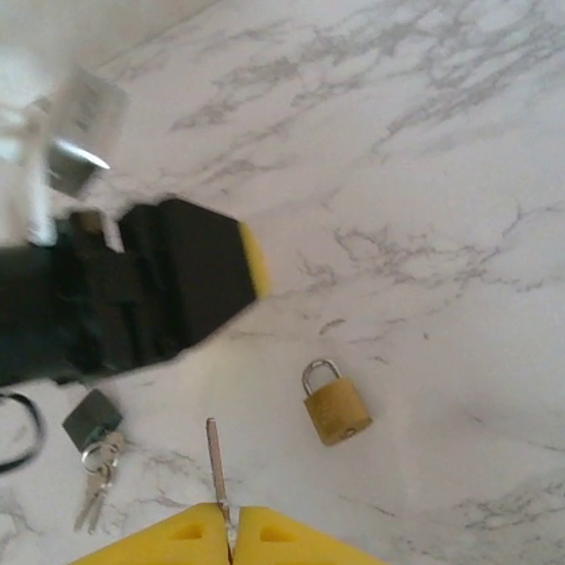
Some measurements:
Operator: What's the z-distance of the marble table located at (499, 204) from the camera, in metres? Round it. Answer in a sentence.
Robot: The marble table located at (499, 204) sits 0.26 metres from the camera.
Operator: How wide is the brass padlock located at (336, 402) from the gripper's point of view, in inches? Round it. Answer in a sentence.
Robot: To grasp the brass padlock located at (336, 402), the gripper must open about 1 inch.
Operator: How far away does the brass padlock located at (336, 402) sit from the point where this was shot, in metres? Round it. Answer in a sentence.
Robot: Seen from the camera, the brass padlock located at (336, 402) lies at a depth of 0.25 metres.
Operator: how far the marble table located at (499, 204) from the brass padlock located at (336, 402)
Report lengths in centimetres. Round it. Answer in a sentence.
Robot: In the real scene, the marble table located at (499, 204) and the brass padlock located at (336, 402) are separated by 13 centimetres, point to point.
